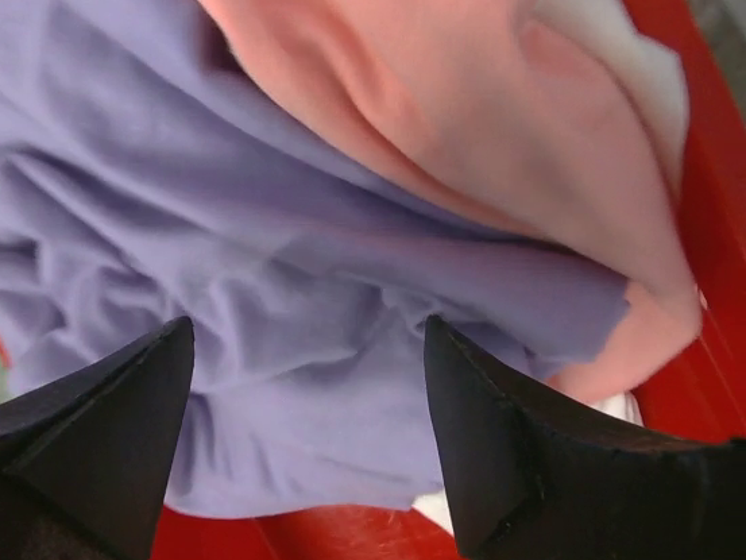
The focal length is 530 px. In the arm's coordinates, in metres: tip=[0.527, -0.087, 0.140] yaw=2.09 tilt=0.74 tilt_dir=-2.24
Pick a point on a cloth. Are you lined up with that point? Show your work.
Cloth: at (439, 64)
Where the gripper would land if lowered straight down: (324, 314)
Error right in the image ≈ 0.033 m
Error up in the image ≈ 0.070 m
Image right, in the arm's axes = (cos(yaw), sin(yaw)) = (cos(2.09), sin(2.09)) = (-0.496, 0.868)
Image up, in the arm's axes = (-sin(yaw), cos(yaw)) = (-0.868, -0.496)
Move = error right × image right + error up × image up = 0.033 × (-0.496, 0.868) + 0.070 × (-0.868, -0.496) = (-0.077, -0.006) m
Goal = tip + move = (0.527, -0.087) + (-0.077, -0.006) = (0.450, -0.093) m
Length of the move = √((-0.077)² + (-0.006)²) = 0.077 m
Lined up (within 0.02 m)? 0.077 ≥ 0.02, so no
